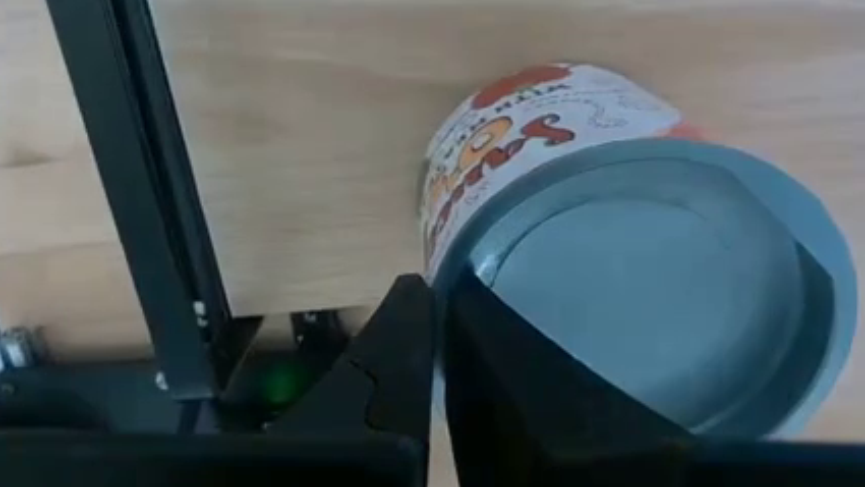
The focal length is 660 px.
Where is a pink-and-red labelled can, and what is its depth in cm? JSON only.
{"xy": [656, 245], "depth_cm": 11.7}
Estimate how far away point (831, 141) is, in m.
0.14
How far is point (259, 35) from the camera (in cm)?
14.8
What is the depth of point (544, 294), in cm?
12.0
